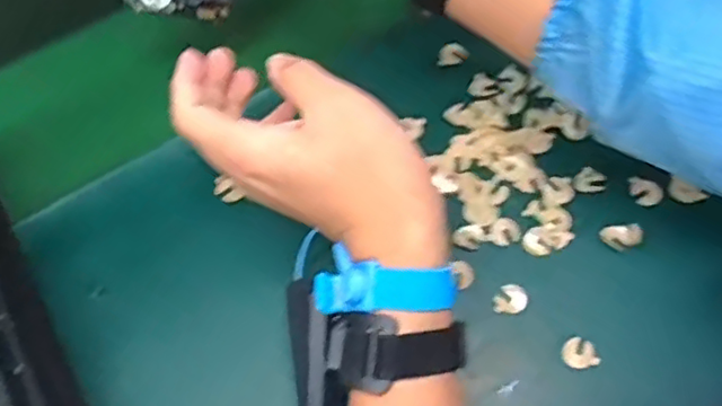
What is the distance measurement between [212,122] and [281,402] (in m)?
0.169

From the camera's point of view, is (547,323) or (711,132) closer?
(711,132)

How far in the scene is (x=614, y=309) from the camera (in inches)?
16.40

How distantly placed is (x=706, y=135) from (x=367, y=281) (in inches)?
7.27

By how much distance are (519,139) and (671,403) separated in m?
0.186

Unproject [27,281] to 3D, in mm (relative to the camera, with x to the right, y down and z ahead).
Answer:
(-202, 48, 419)

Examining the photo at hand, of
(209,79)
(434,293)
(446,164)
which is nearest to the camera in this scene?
(434,293)

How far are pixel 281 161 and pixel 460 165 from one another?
6.64 inches

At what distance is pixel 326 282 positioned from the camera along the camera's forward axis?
0.328 metres

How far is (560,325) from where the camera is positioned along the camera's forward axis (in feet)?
1.349

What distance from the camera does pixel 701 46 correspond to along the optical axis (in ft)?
1.106

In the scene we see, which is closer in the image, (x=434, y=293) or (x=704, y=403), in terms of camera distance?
(x=434, y=293)

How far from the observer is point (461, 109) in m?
0.472

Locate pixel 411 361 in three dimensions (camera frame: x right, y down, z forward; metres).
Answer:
(0.023, 0.074, 0.321)

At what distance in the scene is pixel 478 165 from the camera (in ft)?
1.504

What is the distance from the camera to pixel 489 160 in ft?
1.505

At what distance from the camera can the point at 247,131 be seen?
0.333 metres

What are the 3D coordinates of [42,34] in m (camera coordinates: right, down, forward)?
(-0.292, -0.155, 0.634)

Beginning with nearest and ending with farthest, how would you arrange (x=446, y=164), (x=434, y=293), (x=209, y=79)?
(x=434, y=293), (x=209, y=79), (x=446, y=164)

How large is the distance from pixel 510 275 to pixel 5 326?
0.283 meters

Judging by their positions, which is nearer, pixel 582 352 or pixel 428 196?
pixel 428 196

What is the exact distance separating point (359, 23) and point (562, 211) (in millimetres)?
208

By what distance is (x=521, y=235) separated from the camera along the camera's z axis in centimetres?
43.4
